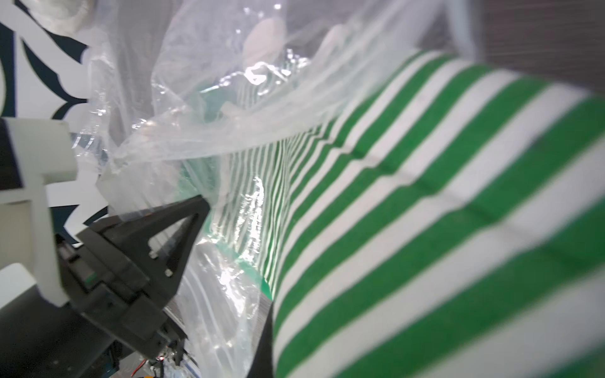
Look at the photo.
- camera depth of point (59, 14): 34.0 centimeters
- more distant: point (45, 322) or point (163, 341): point (163, 341)
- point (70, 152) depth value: 11.0 centimeters
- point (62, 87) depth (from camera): 45.0 centimeters
